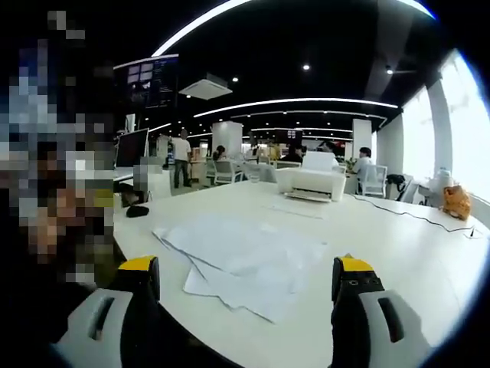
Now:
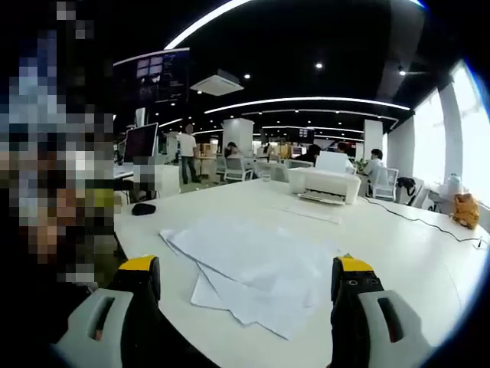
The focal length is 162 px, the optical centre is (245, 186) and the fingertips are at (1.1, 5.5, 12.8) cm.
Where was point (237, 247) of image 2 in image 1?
[226, 242]
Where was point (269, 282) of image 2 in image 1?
[255, 272]
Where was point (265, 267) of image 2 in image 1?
[252, 260]
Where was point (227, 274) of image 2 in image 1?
[216, 265]
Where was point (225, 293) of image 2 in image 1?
[214, 282]
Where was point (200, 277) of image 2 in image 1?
[192, 268]
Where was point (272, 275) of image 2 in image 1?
[259, 266]
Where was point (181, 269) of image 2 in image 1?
[175, 262]
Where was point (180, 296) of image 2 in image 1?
[173, 285]
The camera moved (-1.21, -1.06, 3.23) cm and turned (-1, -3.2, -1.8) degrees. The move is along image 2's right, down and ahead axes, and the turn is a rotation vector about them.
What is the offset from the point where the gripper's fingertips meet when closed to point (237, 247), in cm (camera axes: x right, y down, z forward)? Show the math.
Same point in image 1: (226, 242)
Lens distortion: small
With the camera's turn undone = (226, 242) rotated by (1, 3.2, 1.8) degrees = (234, 238)
Disparity in y = 238 - 247 = -9 px, too small to triangulate
Estimated depth: about 37.1 cm
Right of the camera: about -1.9 cm
Down from the camera: about 14.6 cm
From the fingertips = (right, down, depth) - fingertips = (-1.9, 14.6, 37.1) - (1.1, 5.5, 12.8) = (-3.0, 9.1, 24.3) cm
If I closed now, would that point be between the fingertips? no
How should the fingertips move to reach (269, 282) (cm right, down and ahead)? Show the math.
Same point in image 1: (255, 272)
Lens distortion: too large to triangulate
Estimated depth: about 25.5 cm
Right of the camera: about 4.3 cm
Down from the camera: about 17.5 cm
From the fingertips = (right, down, depth) - fingertips = (4.3, 17.5, 25.5) - (1.1, 5.5, 12.8) = (3.2, 12.0, 12.7) cm
If I closed now, would that point be between the fingertips? no
